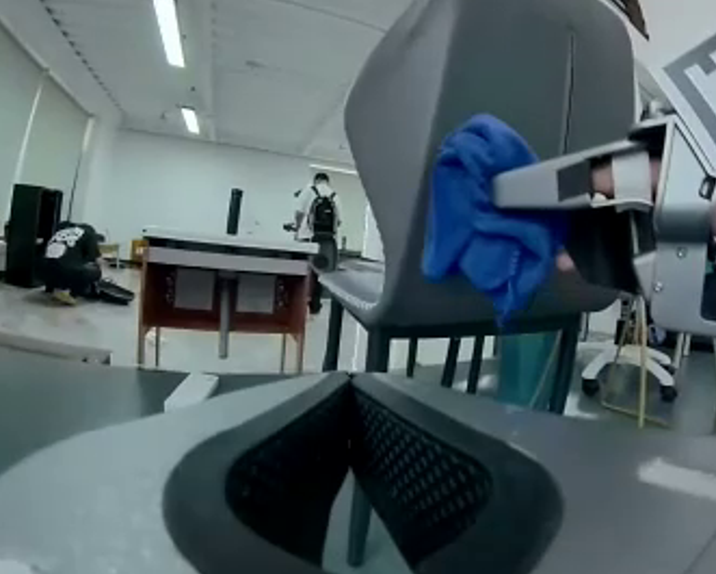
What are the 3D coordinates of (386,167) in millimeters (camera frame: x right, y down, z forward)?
(28, -115, 302)

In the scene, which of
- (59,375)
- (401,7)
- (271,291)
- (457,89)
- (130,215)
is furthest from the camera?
(130,215)

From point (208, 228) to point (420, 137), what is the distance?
17.875 ft

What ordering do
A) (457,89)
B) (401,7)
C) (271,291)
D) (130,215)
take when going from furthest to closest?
(130,215) > (401,7) > (271,291) > (457,89)

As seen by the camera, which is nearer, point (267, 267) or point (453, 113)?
point (453, 113)

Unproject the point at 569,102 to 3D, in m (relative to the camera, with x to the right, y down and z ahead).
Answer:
(0.243, -0.194, 0.292)

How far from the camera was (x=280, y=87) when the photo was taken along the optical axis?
379.0 centimetres

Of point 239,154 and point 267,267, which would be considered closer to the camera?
point 267,267

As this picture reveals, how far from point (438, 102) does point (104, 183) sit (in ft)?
19.369

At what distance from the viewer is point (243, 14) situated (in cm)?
229.1

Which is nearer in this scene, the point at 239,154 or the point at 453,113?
the point at 453,113

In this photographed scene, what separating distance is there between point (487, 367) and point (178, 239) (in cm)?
130.8

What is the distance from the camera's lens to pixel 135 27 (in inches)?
91.78

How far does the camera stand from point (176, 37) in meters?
2.178

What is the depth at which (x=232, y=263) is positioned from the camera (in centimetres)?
108.1

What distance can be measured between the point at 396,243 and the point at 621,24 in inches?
17.22

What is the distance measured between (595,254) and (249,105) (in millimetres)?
5273

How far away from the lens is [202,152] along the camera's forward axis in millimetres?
4716

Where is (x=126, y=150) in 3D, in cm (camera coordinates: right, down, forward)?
(-376.9, -205.6, 426.1)

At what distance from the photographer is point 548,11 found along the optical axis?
9.68 inches

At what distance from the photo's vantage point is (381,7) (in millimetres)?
2191

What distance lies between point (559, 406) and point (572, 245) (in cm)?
44.7

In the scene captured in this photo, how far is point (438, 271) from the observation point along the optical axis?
0.841 ft
